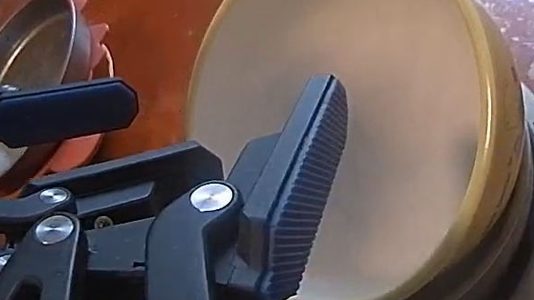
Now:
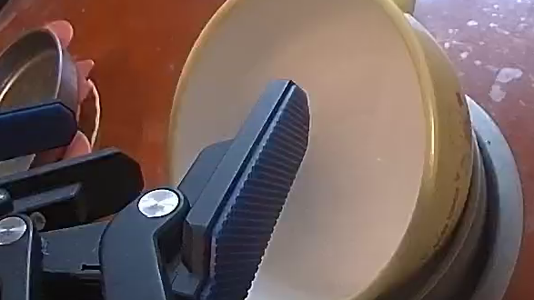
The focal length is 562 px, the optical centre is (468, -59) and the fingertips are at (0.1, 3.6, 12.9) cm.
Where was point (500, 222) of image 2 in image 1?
out of view
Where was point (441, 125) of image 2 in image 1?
[498, 102]
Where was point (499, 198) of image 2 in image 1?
out of view
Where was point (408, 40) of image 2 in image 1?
[463, 6]
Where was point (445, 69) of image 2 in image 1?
[499, 40]
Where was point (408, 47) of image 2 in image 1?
[462, 14]
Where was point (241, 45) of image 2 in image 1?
[271, 8]
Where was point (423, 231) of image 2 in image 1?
[474, 217]
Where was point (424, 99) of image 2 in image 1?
[480, 72]
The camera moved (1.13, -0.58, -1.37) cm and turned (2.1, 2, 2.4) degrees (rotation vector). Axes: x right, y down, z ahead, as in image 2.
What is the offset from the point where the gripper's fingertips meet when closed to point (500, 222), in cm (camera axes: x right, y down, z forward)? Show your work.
Match in image 1: out of view, so can't triangulate
Estimated depth ≈ 16.5 cm
Right of the camera ≈ 1.0 cm
Down from the camera ≈ 9.1 cm
From the fingertips = (right, down, depth) - fingertips = (1.0, 9.1, 16.5) - (0.1, 3.6, 12.9) = (0.9, 5.5, 3.6) cm
Would closing now pinch that exact spot? no
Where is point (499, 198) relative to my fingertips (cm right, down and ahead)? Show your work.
Match in image 1: out of view, so can't triangulate
Estimated depth ≈ 17.1 cm
Right of the camera ≈ 1.0 cm
Down from the camera ≈ 8.5 cm
From the fingertips = (right, down, depth) - fingertips = (1.0, 8.5, 17.1) - (0.1, 3.6, 12.9) = (0.9, 4.9, 4.2) cm
Would closing now pinch that exact spot? no
